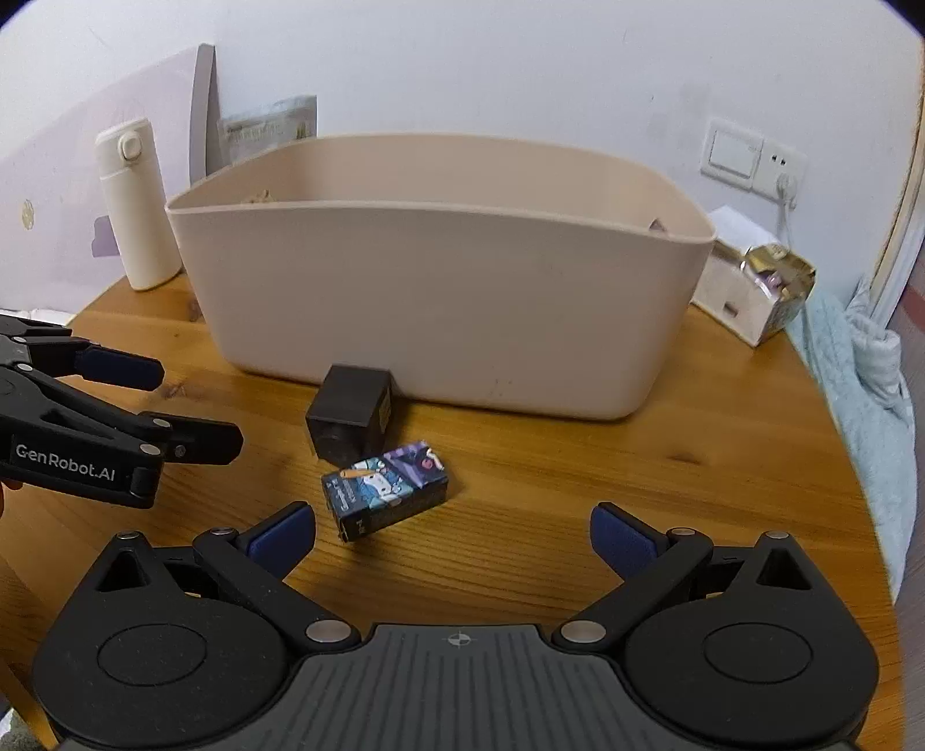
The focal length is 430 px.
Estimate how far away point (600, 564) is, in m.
0.176
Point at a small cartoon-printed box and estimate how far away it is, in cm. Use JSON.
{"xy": [380, 491], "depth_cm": 17.4}
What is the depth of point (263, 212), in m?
0.158
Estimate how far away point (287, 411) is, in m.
0.237
